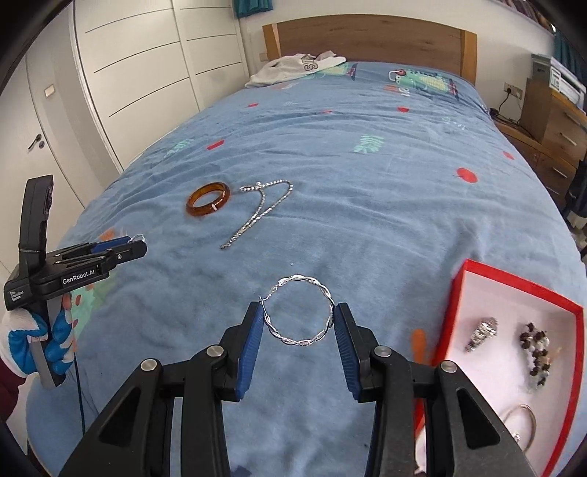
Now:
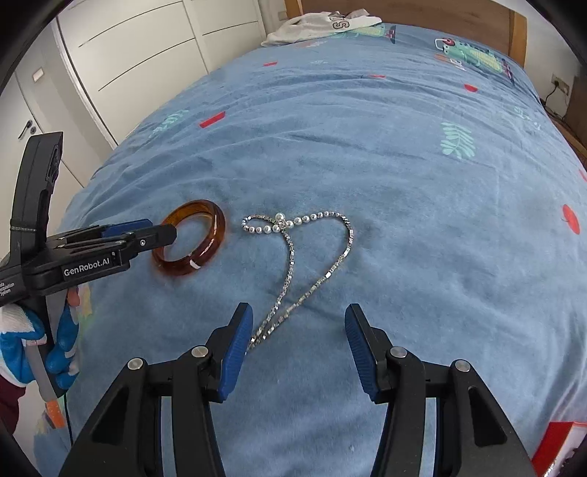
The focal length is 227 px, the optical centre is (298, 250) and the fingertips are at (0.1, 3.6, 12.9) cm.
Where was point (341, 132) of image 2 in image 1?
[294, 147]
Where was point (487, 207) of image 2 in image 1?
[376, 172]
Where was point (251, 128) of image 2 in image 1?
[242, 149]
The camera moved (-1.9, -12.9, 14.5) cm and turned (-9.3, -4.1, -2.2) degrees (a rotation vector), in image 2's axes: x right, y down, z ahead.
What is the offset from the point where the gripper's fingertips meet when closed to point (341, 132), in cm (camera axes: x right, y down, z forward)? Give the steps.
Match in image 1: (294, 147)
Lens distortion: large, but it mostly cancels out here
Without the rotation = (294, 147) rotated by (9.3, 4.1, 2.2) degrees = (316, 99)
Disparity in y = 99 - 132 = -33 px
Pixels from centre = 99 - 250 = -151 px
Depth = (focal length * move down - pixels from centre * move ahead) / disparity = (227 * (-12.9) - (-151) * 14.5) / (-33) = (-2928.3 - (-2189.5)) / (-33) = -738.8 / (-33) = 22.4 cm
Right of the camera ~ 4.8 cm
Down from the camera ~ -13.1 cm
From the fingertips = (right, down, depth) - fingertips = (4.8, -13.1, 22.4) - (0.1, 3.6, 12.9) = (4.7, -16.7, 9.5) cm
Between the fingers? no
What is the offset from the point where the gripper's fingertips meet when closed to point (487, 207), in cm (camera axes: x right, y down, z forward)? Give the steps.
Match in image 1: (376, 172)
Lens distortion: too large to triangulate
Depth ~ 14.7 cm
Right of the camera ~ 16.9 cm
Down from the camera ~ -3.9 cm
From the fingertips = (right, down, depth) - fingertips = (16.9, -3.9, 14.7) - (0.1, 3.6, 12.9) = (16.8, -7.5, 1.8) cm
Between the fingers? no
